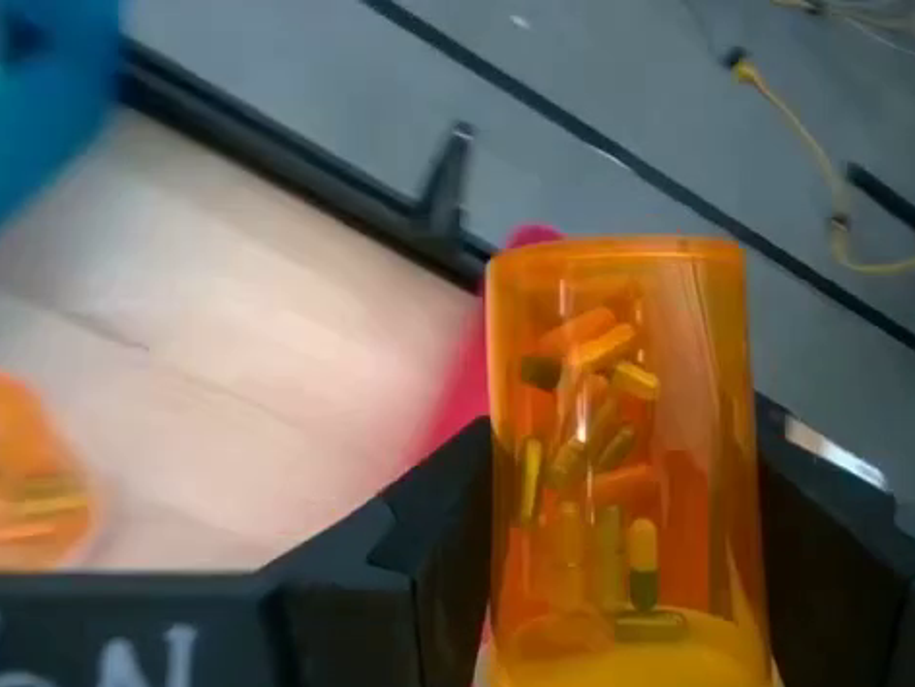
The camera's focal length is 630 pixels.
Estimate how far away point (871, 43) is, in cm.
329.7
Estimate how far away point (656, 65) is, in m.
2.182
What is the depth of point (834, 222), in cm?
230.6
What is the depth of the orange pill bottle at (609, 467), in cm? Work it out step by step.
Actual span ≈ 3.5 cm
Opposite edges: (495, 467), (755, 467)
Span in the image = 755 − 495 = 260 px
Depth = focal length × actual span / span in the image = 630 × 3.5 / 260 = 8.5 cm
